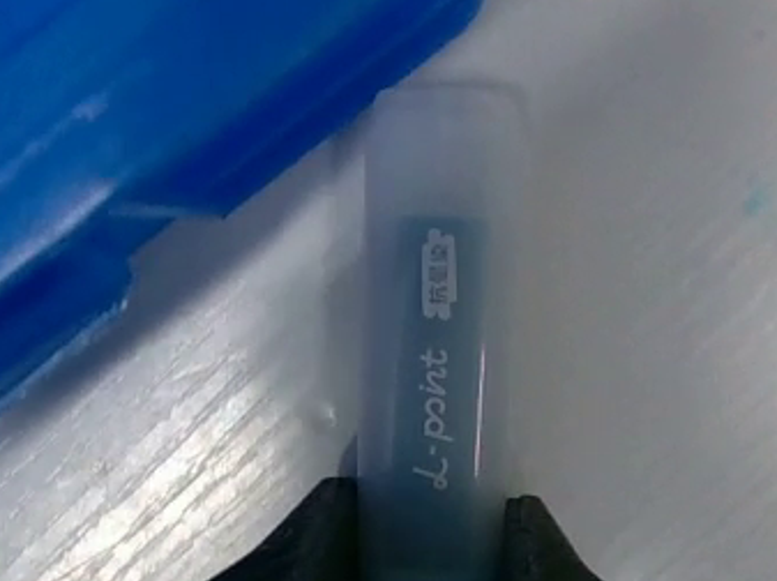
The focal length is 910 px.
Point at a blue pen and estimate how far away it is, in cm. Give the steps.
Pixel: (446, 146)
Edge pixels: (358, 458), (501, 462)
Apparent size = sqrt((501 - 358)^2 + (462 - 458)^2) = 143 px
Actual size: about 2.2 cm
Distance from the camera = focal length * actual size / apparent size = 910 * 2.2 / 143 = 14.0 cm
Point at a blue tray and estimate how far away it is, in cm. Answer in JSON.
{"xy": [220, 51], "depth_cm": 6.3}
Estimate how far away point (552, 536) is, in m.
0.12
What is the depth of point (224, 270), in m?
0.15
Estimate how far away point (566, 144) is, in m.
0.15
